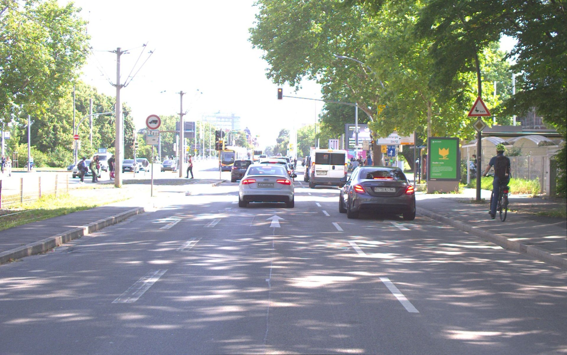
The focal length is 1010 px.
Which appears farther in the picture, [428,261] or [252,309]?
[428,261]

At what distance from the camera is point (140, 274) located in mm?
13487

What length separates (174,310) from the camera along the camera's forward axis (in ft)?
33.9

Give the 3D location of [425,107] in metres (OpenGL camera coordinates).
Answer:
(6.70, 3.08, -47.29)

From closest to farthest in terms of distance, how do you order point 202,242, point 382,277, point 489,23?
point 382,277 → point 202,242 → point 489,23

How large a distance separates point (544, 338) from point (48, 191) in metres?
28.1

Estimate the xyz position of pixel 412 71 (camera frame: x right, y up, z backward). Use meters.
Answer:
(5.84, 4.51, -44.99)

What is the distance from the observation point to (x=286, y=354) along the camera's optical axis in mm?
8125

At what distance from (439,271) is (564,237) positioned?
600 cm

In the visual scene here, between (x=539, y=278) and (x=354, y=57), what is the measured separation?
53078 millimetres

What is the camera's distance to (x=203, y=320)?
9.77m

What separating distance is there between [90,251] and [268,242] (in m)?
3.34

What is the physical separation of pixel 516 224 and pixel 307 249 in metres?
7.87

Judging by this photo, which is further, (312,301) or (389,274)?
(389,274)

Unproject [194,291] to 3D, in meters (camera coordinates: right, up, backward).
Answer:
(-1.02, -1.36, -11.80)

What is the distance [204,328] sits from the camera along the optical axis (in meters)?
9.29

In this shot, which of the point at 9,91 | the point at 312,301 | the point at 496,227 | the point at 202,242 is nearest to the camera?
the point at 312,301

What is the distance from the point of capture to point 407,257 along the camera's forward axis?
16773mm

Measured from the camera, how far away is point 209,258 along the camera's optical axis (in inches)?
629

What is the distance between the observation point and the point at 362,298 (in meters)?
11.6

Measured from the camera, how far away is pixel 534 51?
34.0 m

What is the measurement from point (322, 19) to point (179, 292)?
179ft

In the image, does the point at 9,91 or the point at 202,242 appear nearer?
the point at 202,242
